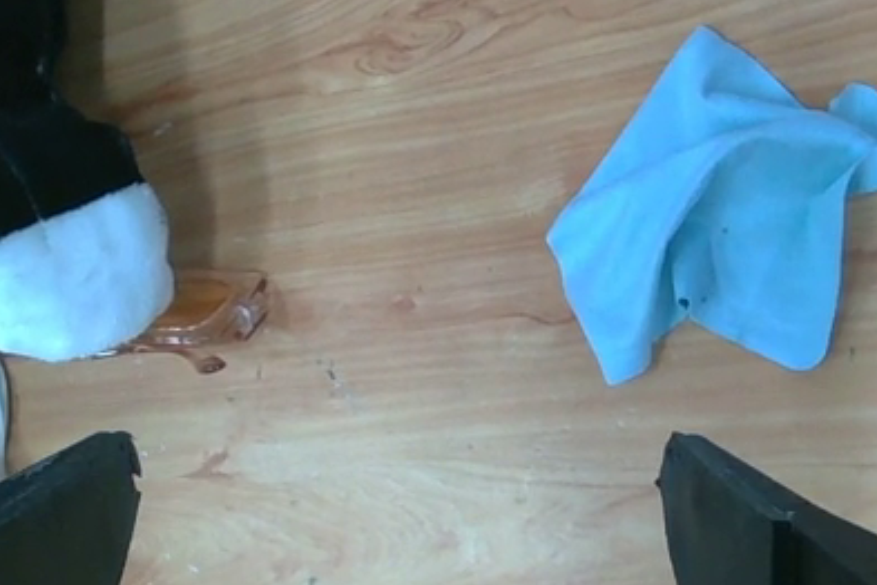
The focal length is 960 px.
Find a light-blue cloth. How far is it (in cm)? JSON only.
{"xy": [695, 233], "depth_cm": 30.9}
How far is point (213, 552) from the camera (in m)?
0.402
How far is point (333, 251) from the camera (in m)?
0.383
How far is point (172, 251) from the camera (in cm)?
41.7
